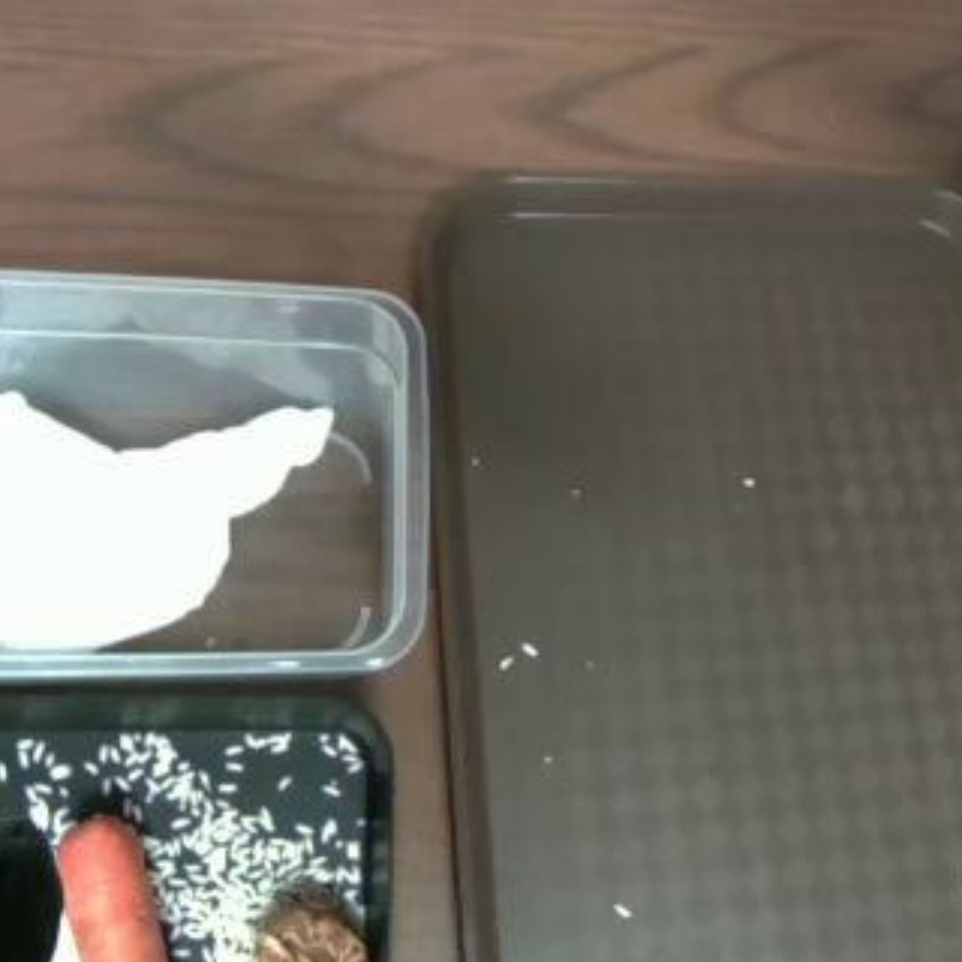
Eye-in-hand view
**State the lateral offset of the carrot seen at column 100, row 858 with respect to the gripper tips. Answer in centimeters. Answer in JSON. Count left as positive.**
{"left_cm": 14.8}

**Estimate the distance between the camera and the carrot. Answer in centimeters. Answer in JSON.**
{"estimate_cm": 33.9}

